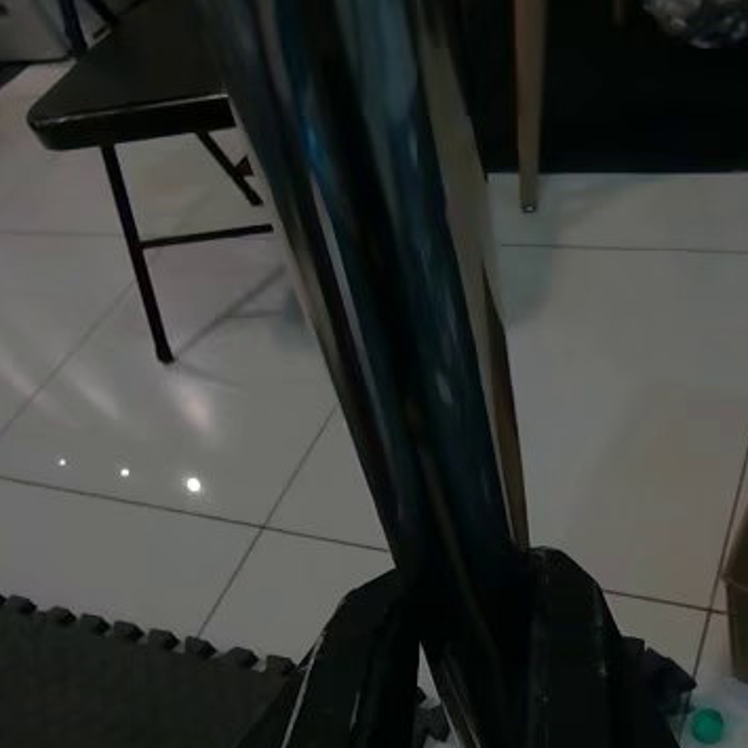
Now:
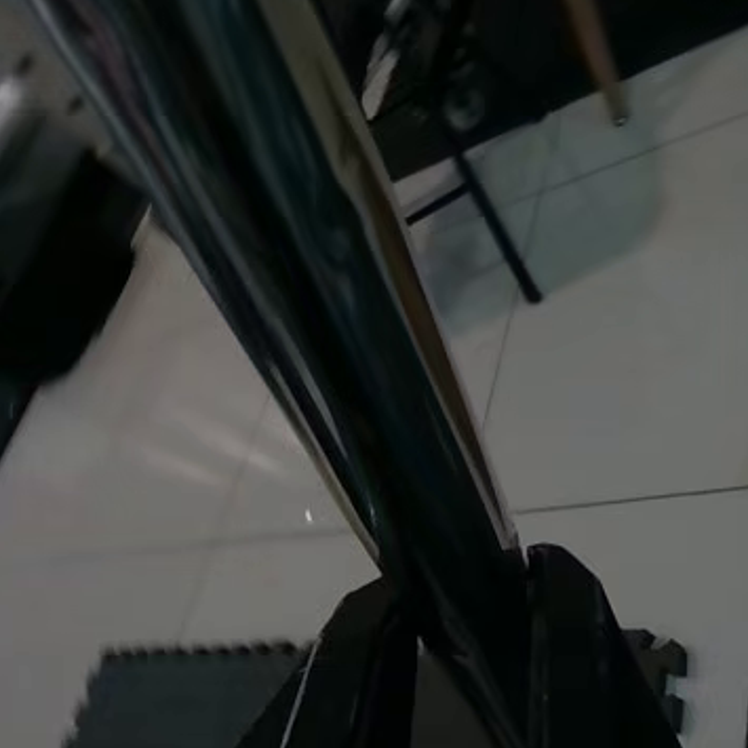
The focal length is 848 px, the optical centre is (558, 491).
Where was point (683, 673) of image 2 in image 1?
[444, 738]
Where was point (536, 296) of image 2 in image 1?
hidden
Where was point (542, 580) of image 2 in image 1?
on the gripper
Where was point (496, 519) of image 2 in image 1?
on the gripper
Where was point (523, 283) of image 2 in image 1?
hidden
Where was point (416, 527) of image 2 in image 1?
on the gripper
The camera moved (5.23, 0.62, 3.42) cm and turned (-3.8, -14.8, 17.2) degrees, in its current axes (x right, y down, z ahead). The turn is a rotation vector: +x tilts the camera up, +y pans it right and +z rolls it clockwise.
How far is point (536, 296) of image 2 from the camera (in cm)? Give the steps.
In image 1: hidden, so can't triangulate
Depth ≈ 122.8 cm
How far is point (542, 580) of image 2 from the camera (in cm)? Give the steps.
In image 1: it moves with the camera, so can't triangulate
Depth ≈ 9.7 cm
